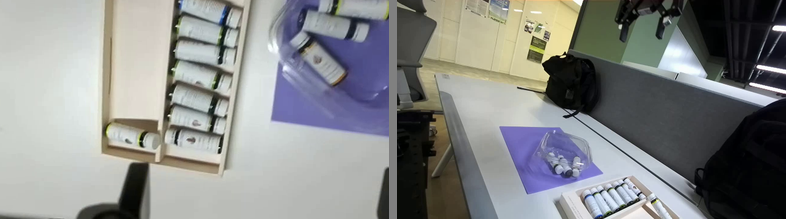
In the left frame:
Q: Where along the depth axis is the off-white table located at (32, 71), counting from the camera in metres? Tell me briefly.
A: About 0.617 meters.
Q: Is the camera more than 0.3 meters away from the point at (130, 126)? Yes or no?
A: yes
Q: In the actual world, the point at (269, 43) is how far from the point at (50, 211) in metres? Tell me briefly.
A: The distance is about 0.433 meters.
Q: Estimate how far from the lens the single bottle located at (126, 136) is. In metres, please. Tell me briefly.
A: Estimated at 0.581 meters.
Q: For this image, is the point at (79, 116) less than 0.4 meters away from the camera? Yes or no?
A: no
